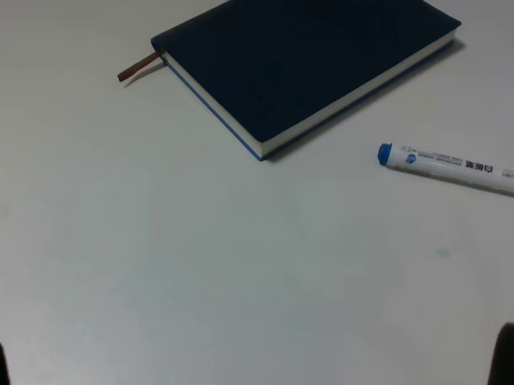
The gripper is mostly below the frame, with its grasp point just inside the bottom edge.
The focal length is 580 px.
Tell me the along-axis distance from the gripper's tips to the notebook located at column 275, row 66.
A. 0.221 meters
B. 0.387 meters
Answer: B
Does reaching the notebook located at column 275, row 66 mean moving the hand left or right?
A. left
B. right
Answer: B
